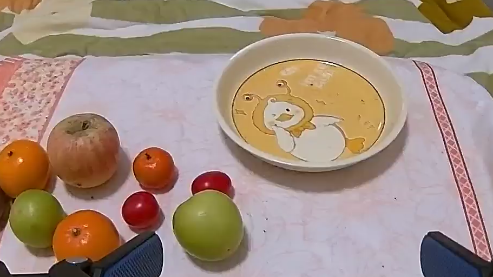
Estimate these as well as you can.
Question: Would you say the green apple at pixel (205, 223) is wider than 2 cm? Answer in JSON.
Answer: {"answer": true}

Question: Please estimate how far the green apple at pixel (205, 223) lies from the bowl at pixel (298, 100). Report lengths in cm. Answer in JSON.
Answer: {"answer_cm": 19.0}

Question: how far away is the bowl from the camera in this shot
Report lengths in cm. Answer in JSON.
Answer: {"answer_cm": 43.3}

